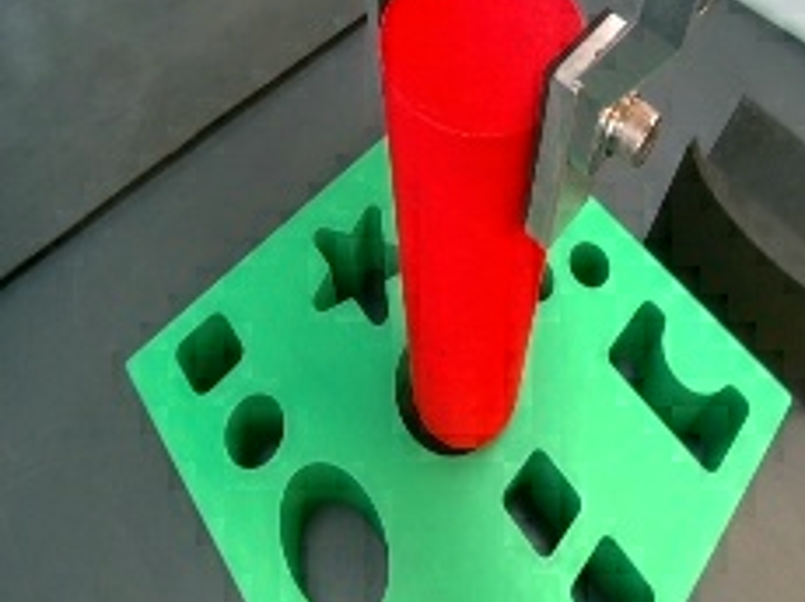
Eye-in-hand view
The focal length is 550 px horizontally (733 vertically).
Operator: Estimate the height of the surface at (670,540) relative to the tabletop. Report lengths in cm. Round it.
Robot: It's 5 centimetres up.
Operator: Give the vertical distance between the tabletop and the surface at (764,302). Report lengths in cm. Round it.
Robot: It's 3 centimetres up.
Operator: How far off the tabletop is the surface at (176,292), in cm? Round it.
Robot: It's 0 centimetres up.
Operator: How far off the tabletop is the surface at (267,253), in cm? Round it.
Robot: Its height is 5 centimetres.
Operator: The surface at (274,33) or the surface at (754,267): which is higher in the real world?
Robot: It's the surface at (754,267).
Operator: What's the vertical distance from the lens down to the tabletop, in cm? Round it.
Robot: It's 29 centimetres up.
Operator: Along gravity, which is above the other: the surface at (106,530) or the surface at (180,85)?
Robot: The surface at (180,85) is higher.
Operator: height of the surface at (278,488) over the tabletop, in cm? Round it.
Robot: It's 5 centimetres up.
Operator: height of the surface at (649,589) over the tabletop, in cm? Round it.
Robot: It's 4 centimetres up.
